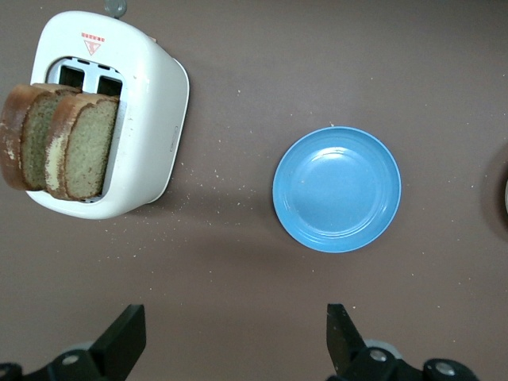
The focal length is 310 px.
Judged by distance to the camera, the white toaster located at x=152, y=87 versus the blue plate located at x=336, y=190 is closer.
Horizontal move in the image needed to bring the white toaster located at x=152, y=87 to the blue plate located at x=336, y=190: right.
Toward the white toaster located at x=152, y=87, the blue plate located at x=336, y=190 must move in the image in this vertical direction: up.
